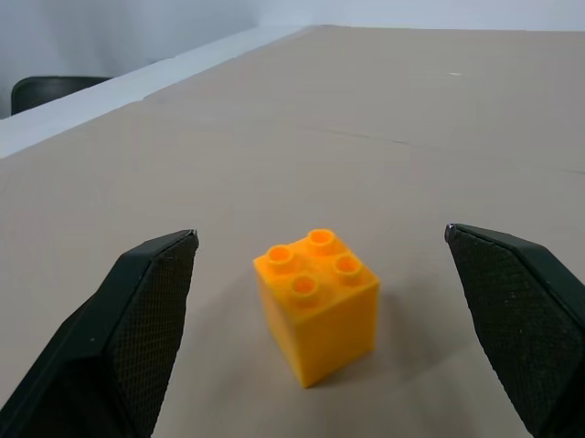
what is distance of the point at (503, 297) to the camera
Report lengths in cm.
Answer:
7.5 cm.
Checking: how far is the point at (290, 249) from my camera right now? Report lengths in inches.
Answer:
4.9 in.
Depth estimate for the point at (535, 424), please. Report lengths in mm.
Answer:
65 mm.
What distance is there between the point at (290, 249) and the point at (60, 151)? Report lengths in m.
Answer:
0.297 m.
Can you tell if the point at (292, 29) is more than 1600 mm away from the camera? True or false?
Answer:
False.
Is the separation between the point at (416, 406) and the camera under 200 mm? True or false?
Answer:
True.
